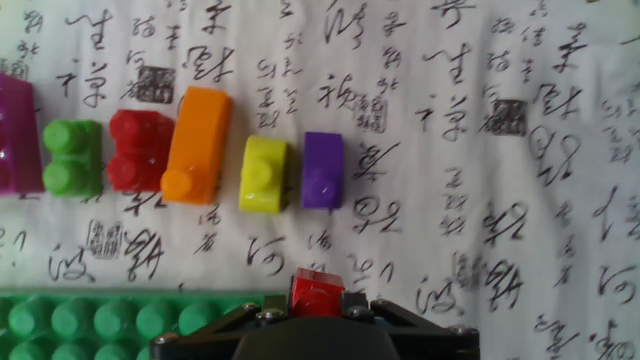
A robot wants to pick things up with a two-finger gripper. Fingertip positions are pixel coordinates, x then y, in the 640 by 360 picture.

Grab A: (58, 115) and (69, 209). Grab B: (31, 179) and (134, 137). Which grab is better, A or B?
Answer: A

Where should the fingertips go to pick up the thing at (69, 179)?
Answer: [[49, 159], [108, 158]]

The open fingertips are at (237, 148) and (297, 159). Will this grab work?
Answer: Yes

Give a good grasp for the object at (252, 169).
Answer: [[231, 171], [297, 178]]

